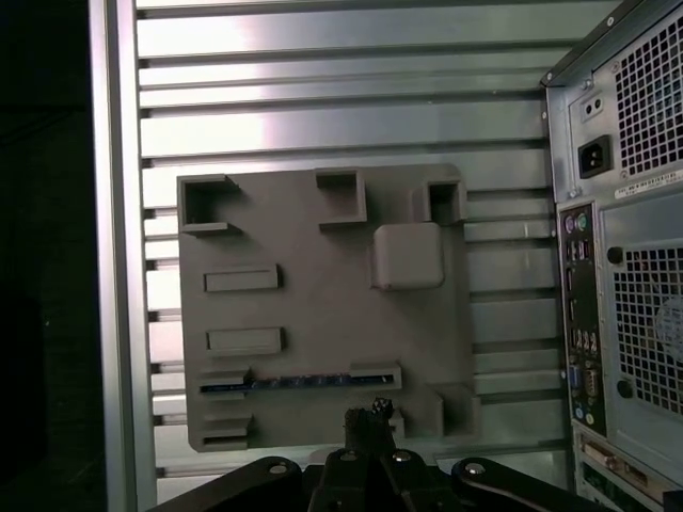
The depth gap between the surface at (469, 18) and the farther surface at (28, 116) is 767 mm.
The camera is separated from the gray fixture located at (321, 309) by 317 mm.
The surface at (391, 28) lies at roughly 332 mm from the camera.
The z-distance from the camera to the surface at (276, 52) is 330 mm.
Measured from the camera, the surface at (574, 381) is 302 mm away.
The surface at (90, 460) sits 1084 mm from the camera.
